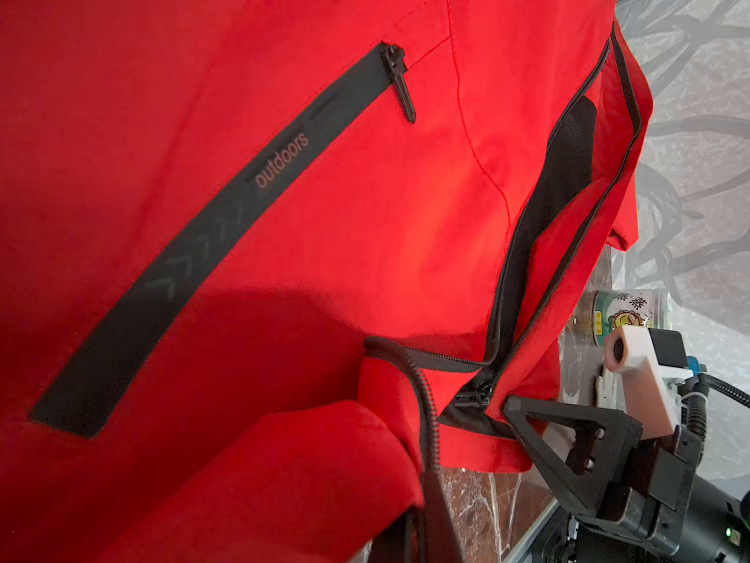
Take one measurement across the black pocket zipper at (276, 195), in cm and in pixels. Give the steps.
True span ≈ 17.0 cm
Edges: (44, 424), (406, 68)
Span in pixels = sqrt((406 - 44)^2 + (424 - 68)^2) = 508 px
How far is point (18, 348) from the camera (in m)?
0.076
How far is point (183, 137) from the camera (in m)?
0.098
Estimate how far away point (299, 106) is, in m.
0.124
